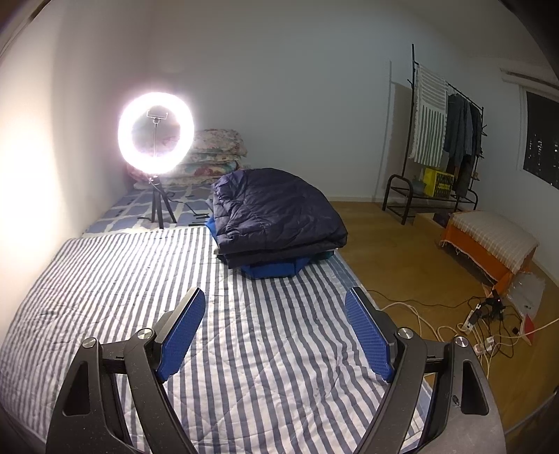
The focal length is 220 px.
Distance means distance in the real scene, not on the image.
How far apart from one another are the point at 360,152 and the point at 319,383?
196.2cm

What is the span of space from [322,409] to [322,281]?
280mm

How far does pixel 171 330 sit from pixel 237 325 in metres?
0.28

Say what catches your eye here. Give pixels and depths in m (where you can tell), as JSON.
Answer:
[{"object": "quilt", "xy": [105, 279], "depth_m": 0.382}, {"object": "orange bench", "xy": [489, 241]}, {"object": "clothes rack", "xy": [413, 87], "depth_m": 1.296}]

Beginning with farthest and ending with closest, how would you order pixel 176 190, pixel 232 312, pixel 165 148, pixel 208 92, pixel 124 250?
pixel 208 92 > pixel 176 190 > pixel 165 148 > pixel 124 250 > pixel 232 312

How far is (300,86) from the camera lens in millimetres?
1440

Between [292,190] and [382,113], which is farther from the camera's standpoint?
[382,113]

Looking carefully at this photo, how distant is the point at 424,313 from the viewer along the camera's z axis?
73.4 cm

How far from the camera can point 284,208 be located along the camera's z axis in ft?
1.48

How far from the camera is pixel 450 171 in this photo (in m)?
1.51

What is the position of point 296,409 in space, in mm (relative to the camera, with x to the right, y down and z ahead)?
(27, 240, 219)

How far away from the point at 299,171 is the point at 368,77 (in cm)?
114.4

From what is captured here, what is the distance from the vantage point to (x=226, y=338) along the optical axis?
308mm

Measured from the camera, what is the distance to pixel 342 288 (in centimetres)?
44.2

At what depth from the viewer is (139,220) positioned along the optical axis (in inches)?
27.08

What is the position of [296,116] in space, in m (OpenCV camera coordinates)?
(0.158, -0.947, 1.561)

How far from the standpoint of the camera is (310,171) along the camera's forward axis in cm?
181.8

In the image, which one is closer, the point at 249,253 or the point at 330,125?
the point at 249,253
